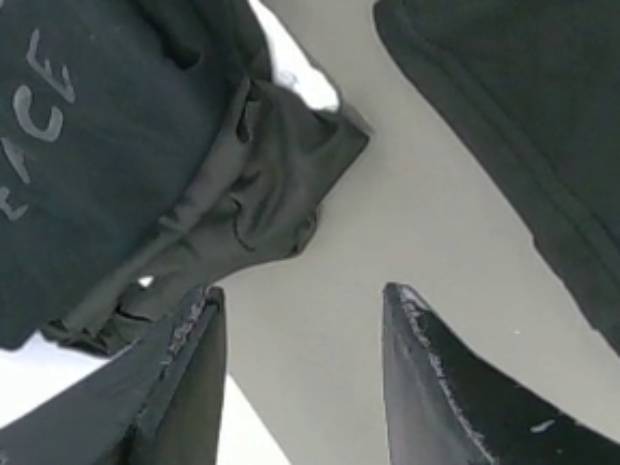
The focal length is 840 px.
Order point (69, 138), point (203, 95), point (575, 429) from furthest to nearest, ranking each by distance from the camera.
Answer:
point (69, 138) > point (203, 95) > point (575, 429)

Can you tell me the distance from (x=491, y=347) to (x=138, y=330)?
21.7cm

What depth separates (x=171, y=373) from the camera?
10.2 cm

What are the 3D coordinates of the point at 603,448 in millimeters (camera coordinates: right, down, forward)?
(27, 20, 79)

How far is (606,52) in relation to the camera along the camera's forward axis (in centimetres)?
24.4

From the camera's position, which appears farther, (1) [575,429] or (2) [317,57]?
(2) [317,57]

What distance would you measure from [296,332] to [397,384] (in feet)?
0.88

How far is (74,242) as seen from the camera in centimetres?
37.7

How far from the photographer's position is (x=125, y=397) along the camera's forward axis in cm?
9.4

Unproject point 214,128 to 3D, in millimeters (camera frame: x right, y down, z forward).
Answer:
(-34, -37, 300)

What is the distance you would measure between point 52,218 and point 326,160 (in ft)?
0.46

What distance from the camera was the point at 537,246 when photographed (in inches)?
10.84

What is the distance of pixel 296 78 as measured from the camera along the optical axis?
323 mm

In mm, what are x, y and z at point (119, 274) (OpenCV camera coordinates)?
(-88, 19, 386)

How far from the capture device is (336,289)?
1.172 ft

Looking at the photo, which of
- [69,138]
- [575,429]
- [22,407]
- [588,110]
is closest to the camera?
[575,429]

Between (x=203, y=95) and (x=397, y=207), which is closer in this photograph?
(x=203, y=95)

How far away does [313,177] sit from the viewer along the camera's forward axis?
31.5 cm

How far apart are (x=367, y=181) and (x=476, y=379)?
23.1cm

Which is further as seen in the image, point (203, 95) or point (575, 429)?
point (203, 95)

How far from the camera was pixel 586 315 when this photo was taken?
0.26 metres

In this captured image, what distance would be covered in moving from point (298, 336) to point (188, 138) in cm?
11.7

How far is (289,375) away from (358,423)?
0.04 metres
